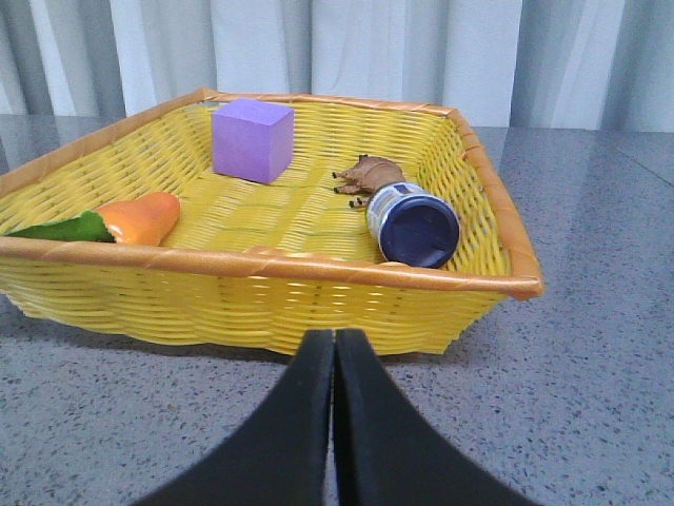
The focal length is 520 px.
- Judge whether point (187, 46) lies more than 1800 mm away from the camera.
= No
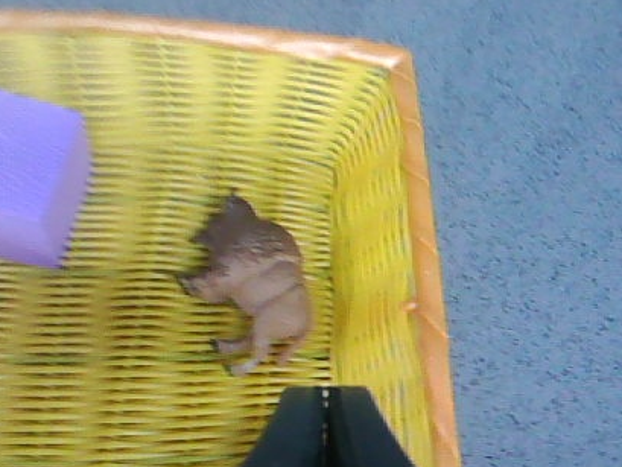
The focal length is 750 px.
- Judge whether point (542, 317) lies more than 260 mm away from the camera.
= Yes
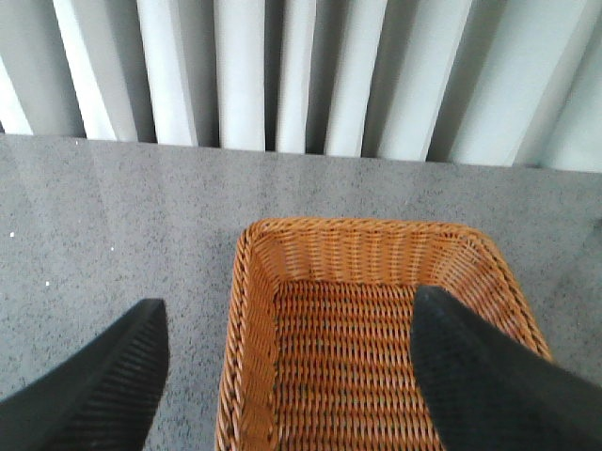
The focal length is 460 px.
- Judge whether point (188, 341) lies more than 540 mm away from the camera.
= No
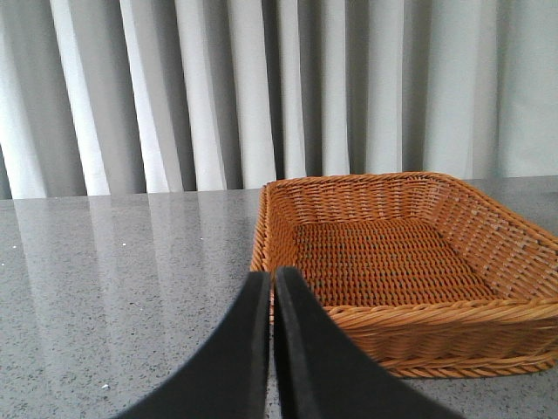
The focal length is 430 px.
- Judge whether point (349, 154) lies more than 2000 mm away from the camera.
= No
